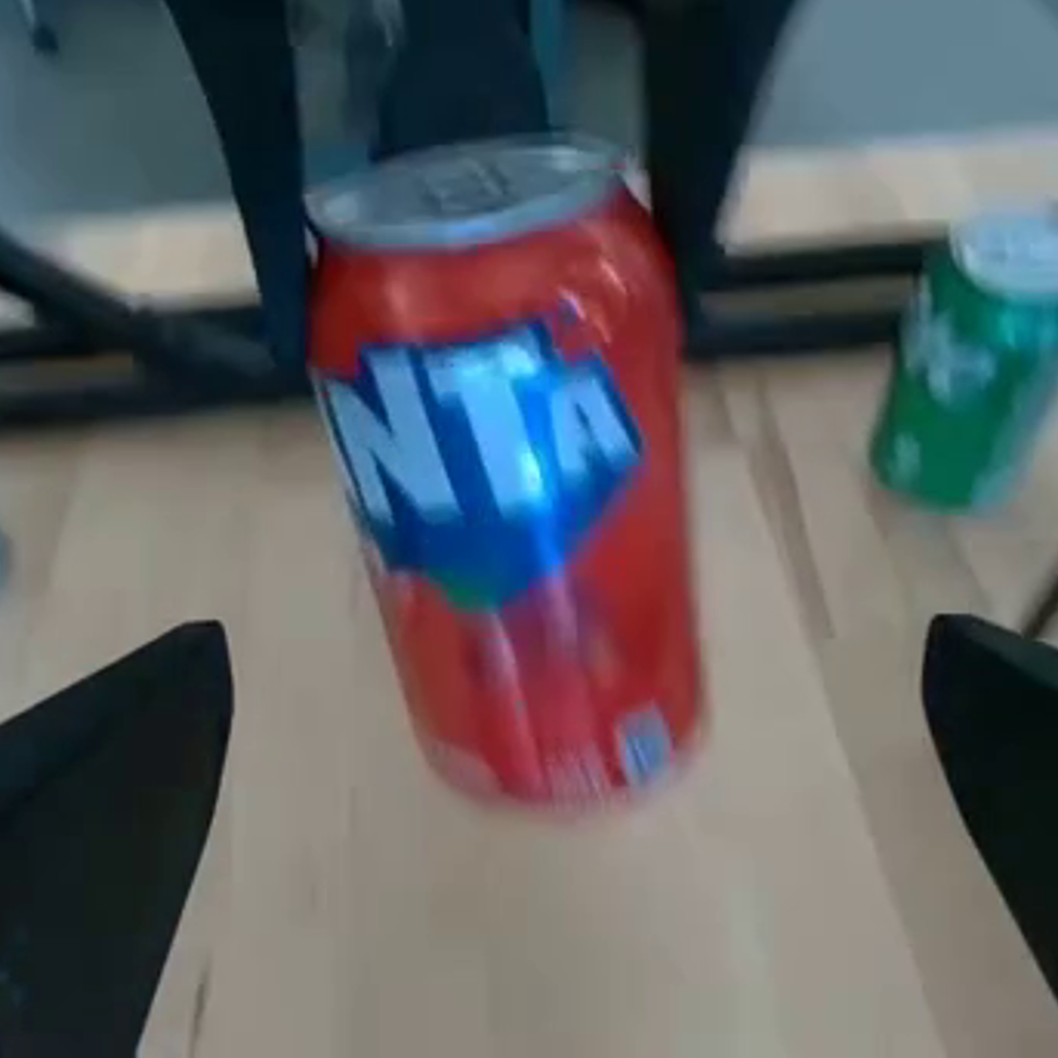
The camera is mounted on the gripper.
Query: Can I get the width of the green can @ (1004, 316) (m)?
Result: It measures about 0.061 metres.
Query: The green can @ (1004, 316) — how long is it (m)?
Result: It's 0.128 metres long.
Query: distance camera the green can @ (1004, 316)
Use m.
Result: Close to 0.368 metres.
